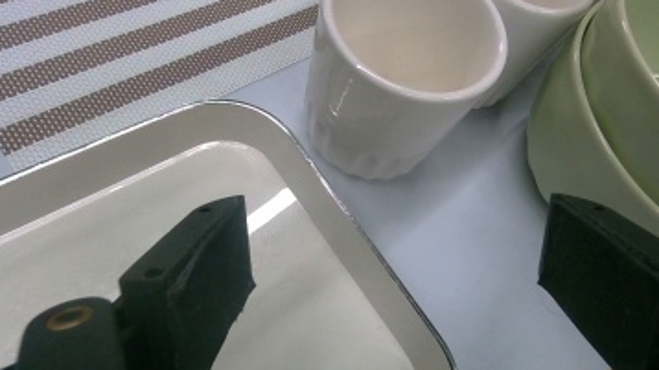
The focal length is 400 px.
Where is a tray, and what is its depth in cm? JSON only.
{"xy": [334, 348], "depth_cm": 14.6}
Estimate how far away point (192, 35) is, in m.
0.186
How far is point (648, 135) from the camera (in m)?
0.121
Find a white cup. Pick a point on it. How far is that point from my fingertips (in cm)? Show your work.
Where the fingertips would meet: pixel (392, 219), depth ≈ 11.4 cm
White cup: pixel (409, 54), depth ≈ 17.4 cm
Forward = object depth - fingertip depth = 17.4 - 11.4 = 6.0 cm
Right of the fingertips ≈ 1.3 cm
Down from the fingertips ≈ -6.8 cm
Total distance = √(forward² + right² + down²) = √(6.0² + 1.3² + (-6.8)²) = 9.2 cm
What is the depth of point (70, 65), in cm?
16.7
